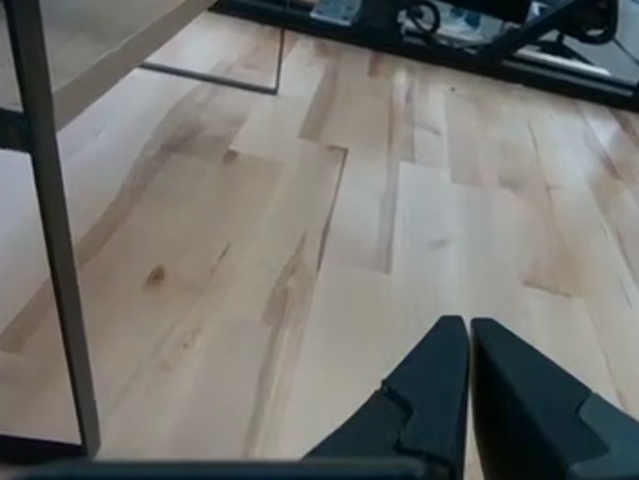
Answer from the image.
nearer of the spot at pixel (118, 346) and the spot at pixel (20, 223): The spot at pixel (118, 346)
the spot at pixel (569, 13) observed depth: 30.6 inches
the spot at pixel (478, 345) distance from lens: 3.5 inches
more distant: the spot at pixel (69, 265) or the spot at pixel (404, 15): The spot at pixel (404, 15)
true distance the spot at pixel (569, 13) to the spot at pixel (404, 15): 9.2 inches
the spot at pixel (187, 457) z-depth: 10.3 inches
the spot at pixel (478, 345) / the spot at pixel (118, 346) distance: 9.9 inches
